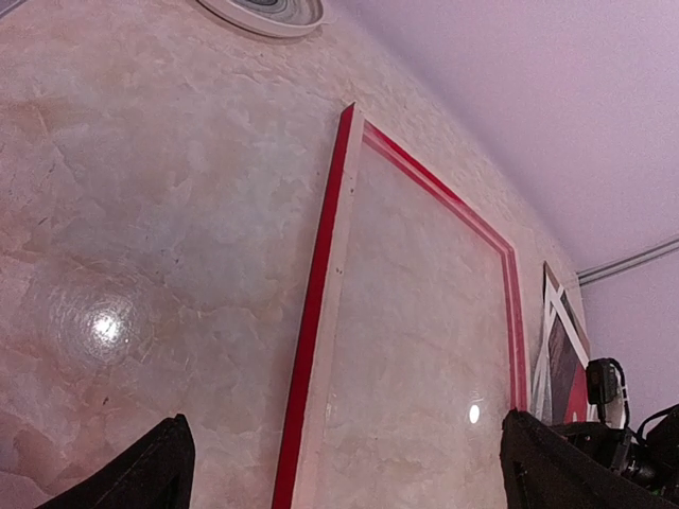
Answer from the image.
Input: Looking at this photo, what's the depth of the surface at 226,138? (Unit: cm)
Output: 25.7 cm.
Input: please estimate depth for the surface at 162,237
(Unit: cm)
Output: 20.2 cm.
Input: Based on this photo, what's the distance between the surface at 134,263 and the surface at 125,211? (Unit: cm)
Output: 3.2 cm.
